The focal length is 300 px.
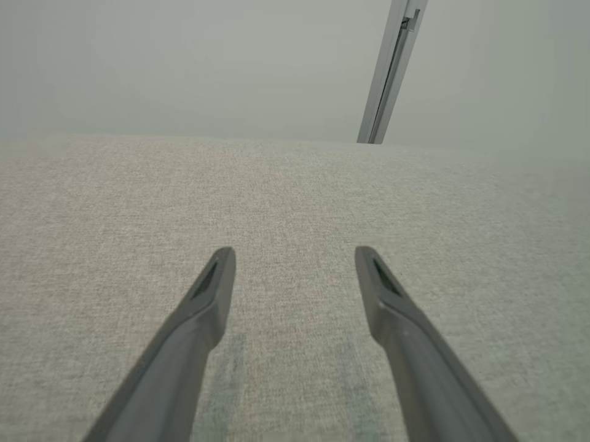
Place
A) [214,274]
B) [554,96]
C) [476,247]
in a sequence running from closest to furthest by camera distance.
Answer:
[214,274] → [476,247] → [554,96]

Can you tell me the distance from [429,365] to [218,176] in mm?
220

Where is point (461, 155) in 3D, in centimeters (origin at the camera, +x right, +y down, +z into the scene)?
(20.3, -8.0, 36.5)

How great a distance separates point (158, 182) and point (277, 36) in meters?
0.43

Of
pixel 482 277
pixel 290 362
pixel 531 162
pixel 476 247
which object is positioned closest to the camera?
pixel 290 362

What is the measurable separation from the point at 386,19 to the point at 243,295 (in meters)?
0.60

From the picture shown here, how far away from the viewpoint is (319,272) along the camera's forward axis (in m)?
0.17

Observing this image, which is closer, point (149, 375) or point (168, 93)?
point (149, 375)

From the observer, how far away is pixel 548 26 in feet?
1.92

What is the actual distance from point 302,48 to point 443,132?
381mm

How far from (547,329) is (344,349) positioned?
0.373 feet

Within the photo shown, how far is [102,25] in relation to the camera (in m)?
0.49

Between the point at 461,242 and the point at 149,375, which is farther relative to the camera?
the point at 461,242

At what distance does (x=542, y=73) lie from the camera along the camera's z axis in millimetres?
644

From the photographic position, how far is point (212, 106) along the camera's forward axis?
0.59 metres

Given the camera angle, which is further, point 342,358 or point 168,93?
point 168,93

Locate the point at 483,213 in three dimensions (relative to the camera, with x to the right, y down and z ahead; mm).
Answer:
(152, -6, 238)

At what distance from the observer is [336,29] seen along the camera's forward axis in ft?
1.79

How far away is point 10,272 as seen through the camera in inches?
5.93

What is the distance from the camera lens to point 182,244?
0.584ft

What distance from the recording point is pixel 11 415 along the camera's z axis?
0.330 ft

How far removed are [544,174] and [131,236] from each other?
0.42 m

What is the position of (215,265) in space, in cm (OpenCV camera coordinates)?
(-2.5, 1.4, 9.4)
